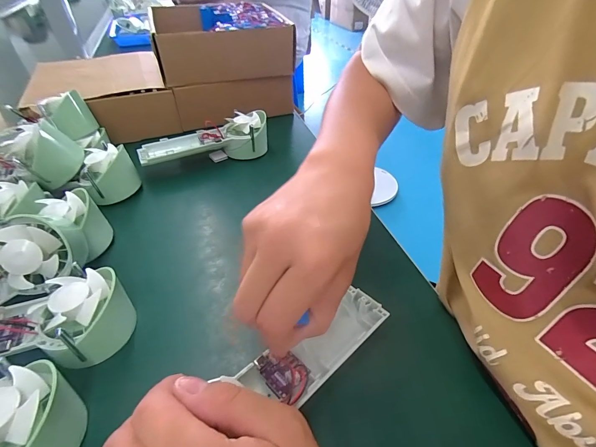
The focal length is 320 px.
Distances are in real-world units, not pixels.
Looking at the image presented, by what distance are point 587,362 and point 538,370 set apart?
25 millimetres

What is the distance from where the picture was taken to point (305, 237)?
0.563 feet

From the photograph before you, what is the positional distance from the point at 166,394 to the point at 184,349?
3.77 inches

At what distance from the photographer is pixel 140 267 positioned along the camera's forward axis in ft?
1.019

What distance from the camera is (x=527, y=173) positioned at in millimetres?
197

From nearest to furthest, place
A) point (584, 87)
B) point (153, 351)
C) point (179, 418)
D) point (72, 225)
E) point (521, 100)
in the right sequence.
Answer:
point (179, 418) < point (584, 87) < point (521, 100) < point (153, 351) < point (72, 225)

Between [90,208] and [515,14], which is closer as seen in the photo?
[515,14]

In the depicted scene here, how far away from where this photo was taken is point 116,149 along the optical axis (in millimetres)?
389

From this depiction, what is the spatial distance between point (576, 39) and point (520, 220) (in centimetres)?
10.2

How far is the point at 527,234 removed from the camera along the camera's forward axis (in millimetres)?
208

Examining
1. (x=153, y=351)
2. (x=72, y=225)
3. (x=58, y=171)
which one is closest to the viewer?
(x=153, y=351)

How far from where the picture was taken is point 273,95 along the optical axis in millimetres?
565

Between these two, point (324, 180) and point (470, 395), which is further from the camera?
point (470, 395)

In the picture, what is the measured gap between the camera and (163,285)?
11.59 inches

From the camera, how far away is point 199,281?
0.981 feet

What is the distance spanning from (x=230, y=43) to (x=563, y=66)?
16.25 inches

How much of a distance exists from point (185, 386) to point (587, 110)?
26.1 cm

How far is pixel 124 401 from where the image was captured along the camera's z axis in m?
0.226

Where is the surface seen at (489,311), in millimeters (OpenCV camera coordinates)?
(133, 62, 225)

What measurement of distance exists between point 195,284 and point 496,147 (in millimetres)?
262

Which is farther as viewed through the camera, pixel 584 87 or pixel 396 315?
pixel 396 315

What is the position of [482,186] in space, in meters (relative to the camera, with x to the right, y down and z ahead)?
(0.125, -0.025, 0.218)

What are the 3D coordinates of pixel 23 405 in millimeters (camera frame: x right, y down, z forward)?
(-149, 99, 176)
